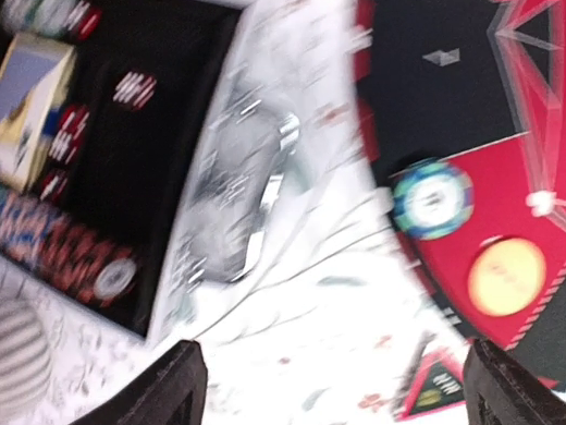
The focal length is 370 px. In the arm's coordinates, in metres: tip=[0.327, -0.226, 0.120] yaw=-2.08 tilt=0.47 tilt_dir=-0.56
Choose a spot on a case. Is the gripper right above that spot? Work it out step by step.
Case: pixel (169, 184)
Where the gripper would land: (331, 269)
Error right in the image ≈ -0.081 m
Error up in the image ≈ 0.049 m
Image right, in the arm's axes = (cos(yaw), sin(yaw)) = (cos(-2.08), sin(-2.08)) = (-0.487, -0.873)
Image up, in the arm's axes = (-sin(yaw), cos(yaw)) = (0.873, -0.487)
Move = error right · image right + error up · image up = -0.081 · (-0.487, -0.873) + 0.049 · (0.873, -0.487) = (0.082, 0.047) m
Goal = tip + move = (0.327, -0.226) + (0.082, 0.047) = (0.409, -0.179) m
Distance to move = √(0.082² + 0.047²) = 0.095 m
Lined up (within 0.02 m)? 0.095 ≥ 0.02, so no
